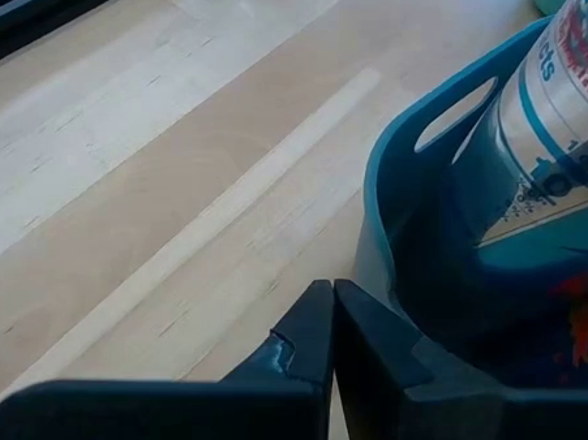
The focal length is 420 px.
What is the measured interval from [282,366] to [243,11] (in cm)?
25.4

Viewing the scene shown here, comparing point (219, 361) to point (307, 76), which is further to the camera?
point (307, 76)

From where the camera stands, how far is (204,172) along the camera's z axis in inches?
8.02

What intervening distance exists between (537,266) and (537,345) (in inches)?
1.42

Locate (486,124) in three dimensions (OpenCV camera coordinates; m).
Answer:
(0.046, -0.023, 0.102)

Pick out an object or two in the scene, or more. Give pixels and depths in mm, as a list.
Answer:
- blue tray (406, 184): 146 mm

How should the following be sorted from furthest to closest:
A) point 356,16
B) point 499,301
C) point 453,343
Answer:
1. point 356,16
2. point 453,343
3. point 499,301

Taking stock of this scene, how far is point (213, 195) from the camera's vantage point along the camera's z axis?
0.651ft

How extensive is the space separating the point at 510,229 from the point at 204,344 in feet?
0.390

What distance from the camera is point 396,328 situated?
0.249 feet

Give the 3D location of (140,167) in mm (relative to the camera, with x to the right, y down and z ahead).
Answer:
(-74, -25, 201)

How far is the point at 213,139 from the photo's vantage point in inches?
8.41

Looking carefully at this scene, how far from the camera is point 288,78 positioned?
0.240m

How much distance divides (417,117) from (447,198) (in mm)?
27

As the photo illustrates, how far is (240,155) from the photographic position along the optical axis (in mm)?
211

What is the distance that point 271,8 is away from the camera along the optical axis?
26.7 cm

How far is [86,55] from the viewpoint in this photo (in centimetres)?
23.0

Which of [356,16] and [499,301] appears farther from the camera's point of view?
[356,16]
